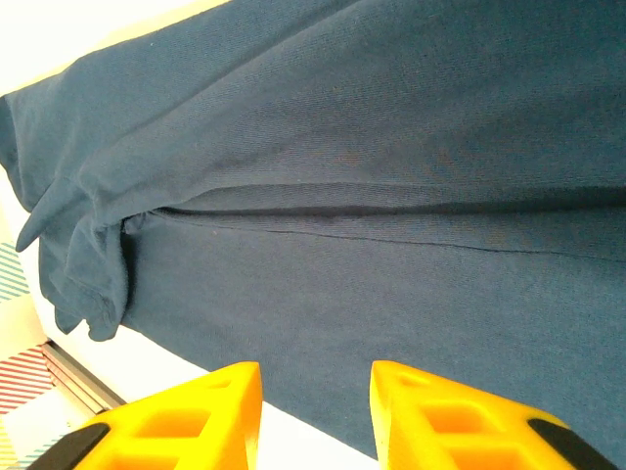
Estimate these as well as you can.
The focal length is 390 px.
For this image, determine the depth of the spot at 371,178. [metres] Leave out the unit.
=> 0.145
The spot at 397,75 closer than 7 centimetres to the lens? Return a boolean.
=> False
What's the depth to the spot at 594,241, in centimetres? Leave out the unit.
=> 10.6
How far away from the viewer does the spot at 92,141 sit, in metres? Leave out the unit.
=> 0.253
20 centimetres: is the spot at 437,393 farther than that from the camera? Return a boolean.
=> False
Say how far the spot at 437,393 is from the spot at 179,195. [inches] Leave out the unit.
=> 7.3
